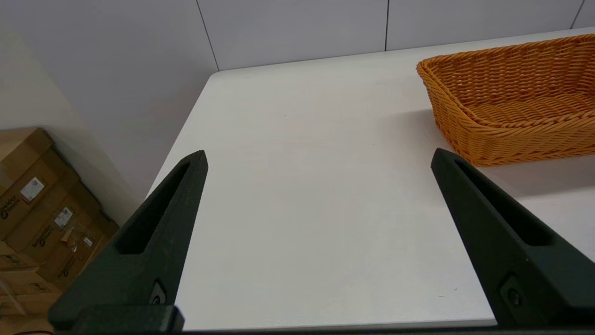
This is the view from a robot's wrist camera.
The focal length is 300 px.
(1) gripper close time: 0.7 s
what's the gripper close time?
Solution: 0.7 s
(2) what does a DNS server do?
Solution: It translates domain names into IP addresses.
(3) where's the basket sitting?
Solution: It's on the white table, over on the right side.
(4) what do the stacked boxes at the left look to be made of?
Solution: brown cardboard
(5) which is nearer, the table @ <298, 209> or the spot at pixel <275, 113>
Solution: The table @ <298, 209>.
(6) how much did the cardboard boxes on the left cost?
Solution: can't tell from the photo
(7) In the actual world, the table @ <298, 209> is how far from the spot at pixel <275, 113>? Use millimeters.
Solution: Roughly 222 millimetres.
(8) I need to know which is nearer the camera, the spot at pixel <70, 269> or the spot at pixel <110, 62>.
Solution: The spot at pixel <110, 62>.
